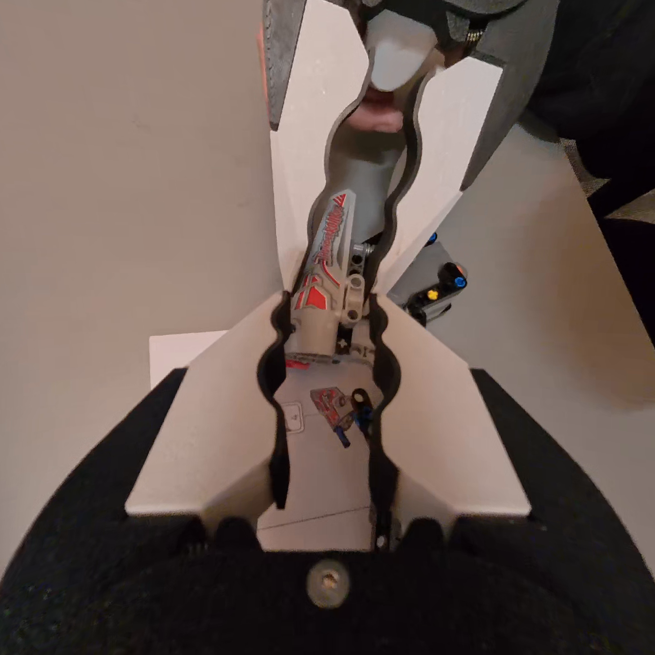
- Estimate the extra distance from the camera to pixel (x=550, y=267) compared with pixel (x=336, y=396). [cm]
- approx. 5.0 cm
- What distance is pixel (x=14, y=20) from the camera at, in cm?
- approx. 20.9 cm
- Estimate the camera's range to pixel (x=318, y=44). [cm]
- approx. 12.1 cm
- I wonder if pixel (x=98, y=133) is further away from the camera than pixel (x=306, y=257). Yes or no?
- yes
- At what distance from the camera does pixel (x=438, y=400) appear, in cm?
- approx. 8.5 cm
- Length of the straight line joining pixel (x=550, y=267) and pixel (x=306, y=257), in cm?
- approx. 18.6 cm
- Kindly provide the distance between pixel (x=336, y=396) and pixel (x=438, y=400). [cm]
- approx. 11.4 cm
